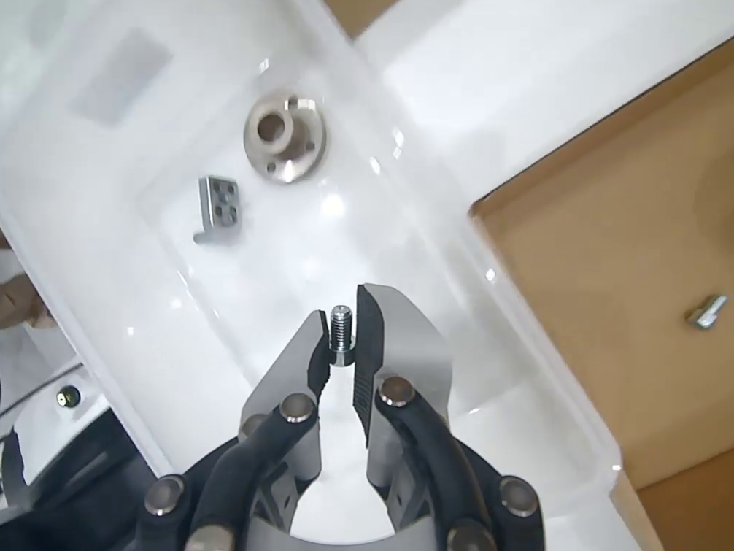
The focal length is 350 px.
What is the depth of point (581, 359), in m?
0.221
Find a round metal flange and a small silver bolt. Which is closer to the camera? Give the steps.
Round metal flange: pixel (286, 138), depth: about 22.8 cm
Small silver bolt: pixel (339, 338), depth: about 11.7 cm
Depths: 11.7 < 22.8
Answer: small silver bolt
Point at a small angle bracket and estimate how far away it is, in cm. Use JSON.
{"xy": [220, 209], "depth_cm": 24.2}
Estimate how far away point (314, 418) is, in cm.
8.3
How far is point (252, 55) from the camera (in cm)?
23.3
